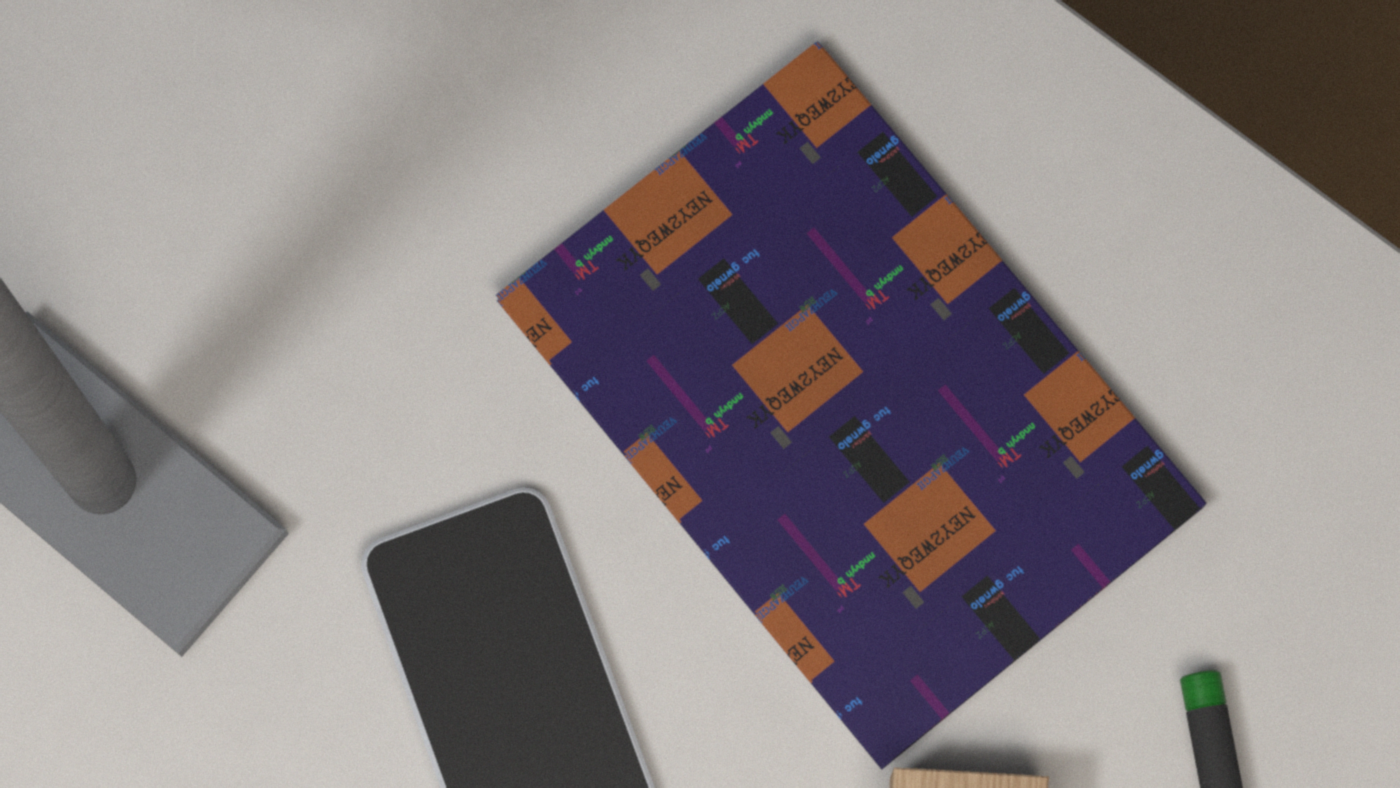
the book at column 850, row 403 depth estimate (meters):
1.72
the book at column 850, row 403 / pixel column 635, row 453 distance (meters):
0.08
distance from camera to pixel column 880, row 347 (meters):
1.72
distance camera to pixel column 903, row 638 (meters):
1.70
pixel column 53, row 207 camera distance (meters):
1.74
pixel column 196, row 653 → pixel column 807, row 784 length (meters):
0.23
